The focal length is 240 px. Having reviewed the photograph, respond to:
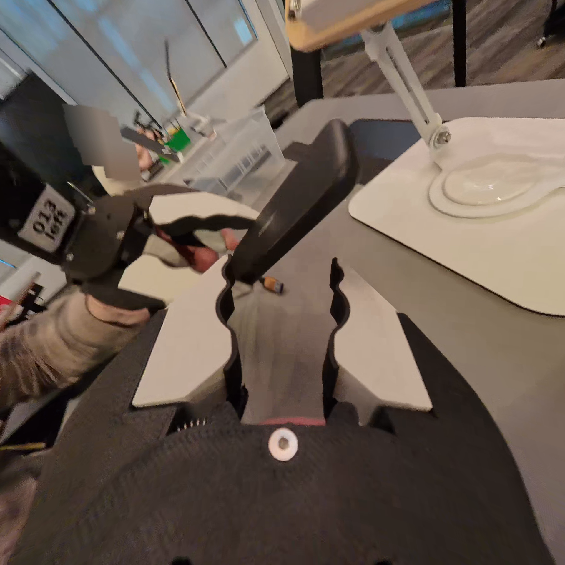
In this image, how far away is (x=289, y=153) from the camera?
0.49m

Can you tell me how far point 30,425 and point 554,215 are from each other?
0.91 meters

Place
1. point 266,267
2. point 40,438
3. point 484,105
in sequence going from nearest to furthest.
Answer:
point 266,267 → point 484,105 → point 40,438

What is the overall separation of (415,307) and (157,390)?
18.6cm

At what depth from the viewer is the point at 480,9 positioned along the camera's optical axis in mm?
2091

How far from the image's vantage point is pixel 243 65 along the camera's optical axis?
13.484ft

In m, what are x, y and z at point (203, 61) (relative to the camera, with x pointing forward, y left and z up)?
(3.902, 1.296, 3.646)

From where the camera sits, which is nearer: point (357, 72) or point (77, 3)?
point (357, 72)

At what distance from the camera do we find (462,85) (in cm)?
130.4

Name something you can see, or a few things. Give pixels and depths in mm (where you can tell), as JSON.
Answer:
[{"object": "clear plastic container", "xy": [238, 159]}, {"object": "hub", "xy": [302, 195], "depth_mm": 109}, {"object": "orange plug", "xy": [273, 284], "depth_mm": 278}]

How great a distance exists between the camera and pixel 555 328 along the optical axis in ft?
0.45

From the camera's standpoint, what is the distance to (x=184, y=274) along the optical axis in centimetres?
15.4

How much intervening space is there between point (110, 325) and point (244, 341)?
0.531 feet

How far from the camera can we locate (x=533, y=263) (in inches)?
6.23

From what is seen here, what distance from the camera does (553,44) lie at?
4.529 feet

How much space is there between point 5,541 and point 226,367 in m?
0.46

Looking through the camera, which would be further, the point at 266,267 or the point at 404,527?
the point at 266,267

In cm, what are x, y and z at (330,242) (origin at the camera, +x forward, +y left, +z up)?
(28.0, -5.6, 4.7)
